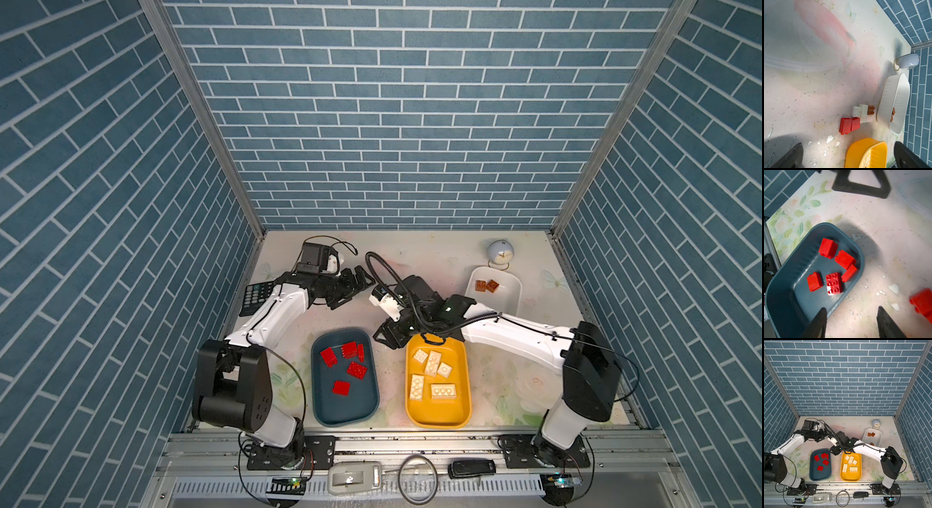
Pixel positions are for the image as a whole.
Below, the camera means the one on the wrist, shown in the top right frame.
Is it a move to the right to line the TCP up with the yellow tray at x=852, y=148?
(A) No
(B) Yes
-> B
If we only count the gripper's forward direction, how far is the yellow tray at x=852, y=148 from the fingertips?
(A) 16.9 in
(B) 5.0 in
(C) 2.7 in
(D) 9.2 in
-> B
